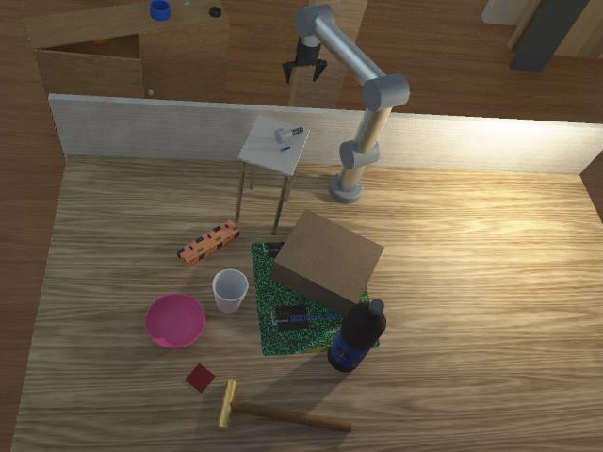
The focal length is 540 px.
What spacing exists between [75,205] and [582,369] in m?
1.50

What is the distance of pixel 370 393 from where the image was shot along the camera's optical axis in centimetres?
137.4

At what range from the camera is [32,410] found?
1214 millimetres

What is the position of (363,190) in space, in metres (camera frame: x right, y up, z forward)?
(0.199, 0.114, 1.742)

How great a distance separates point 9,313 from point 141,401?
1.31m

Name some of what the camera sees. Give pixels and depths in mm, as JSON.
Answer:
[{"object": "hammer", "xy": [272, 412], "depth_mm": 1279}, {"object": "bolt", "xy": [284, 135], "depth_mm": 1360}, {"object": "tile", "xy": [200, 378], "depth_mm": 1317}, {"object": "bowl", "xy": [174, 320], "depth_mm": 1386}]

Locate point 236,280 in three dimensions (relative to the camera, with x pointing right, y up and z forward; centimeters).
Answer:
(-17.2, -14.2, 141.3)

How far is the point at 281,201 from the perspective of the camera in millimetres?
1447

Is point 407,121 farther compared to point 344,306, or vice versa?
point 407,121

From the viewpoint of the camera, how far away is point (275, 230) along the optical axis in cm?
156.5

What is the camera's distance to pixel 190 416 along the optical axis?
126.6 centimetres

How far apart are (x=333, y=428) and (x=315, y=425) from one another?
0.04m

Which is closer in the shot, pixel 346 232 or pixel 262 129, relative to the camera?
pixel 262 129

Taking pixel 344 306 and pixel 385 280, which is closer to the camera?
pixel 344 306

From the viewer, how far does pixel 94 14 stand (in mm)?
2399

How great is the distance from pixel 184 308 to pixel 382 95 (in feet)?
2.42

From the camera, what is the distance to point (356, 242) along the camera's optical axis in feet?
4.95

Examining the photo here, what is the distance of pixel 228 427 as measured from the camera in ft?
4.12
